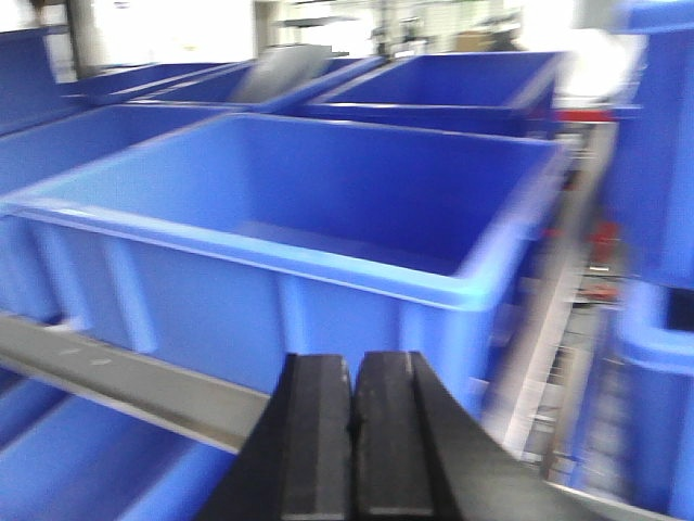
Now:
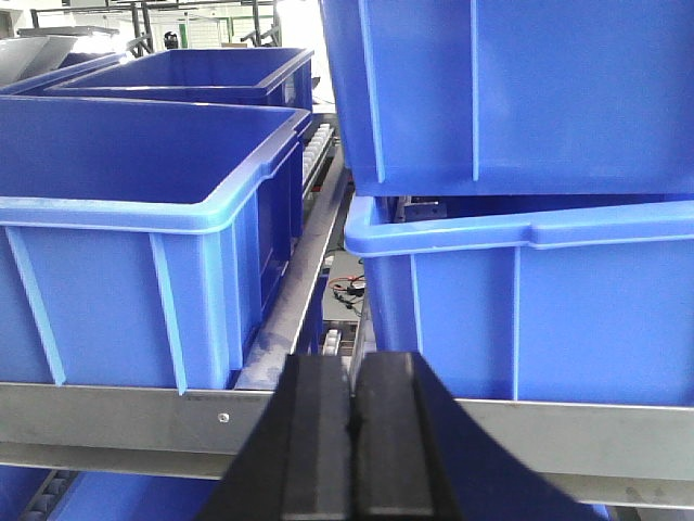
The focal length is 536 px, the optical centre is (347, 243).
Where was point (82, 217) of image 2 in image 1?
[350, 276]
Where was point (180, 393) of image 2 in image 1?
hidden
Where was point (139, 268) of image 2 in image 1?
[392, 328]
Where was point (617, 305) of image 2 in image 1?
out of view
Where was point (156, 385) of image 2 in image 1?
hidden
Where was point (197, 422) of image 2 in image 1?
hidden
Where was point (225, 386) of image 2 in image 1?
hidden
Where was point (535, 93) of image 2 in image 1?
out of view
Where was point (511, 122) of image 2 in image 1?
out of view
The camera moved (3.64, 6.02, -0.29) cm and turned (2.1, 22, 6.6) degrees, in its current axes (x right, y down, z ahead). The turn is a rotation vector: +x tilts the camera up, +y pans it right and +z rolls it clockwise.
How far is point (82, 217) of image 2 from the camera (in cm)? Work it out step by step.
In image 1: (350, 276)
Lens distortion: small
Without the rotation = (350, 276) rotated by (-2.1, -22, -6.6) degrees = (140, 311)
Shift in y = 311 - 217 = 94 px
Pixels from centre = 311 - 243 = 68 px
Depth = (focal length * move down - pixels from centre * move ahead) / shift = (536 * 6.02 - 68 * (-0.29)) / 94 = (3226.72 - (-19.72)) / 94 = 3246.44 / 94 = 34.5 cm
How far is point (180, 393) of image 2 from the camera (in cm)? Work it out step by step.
In image 1: hidden, so can't triangulate
Estimated depth: about 40.6 cm
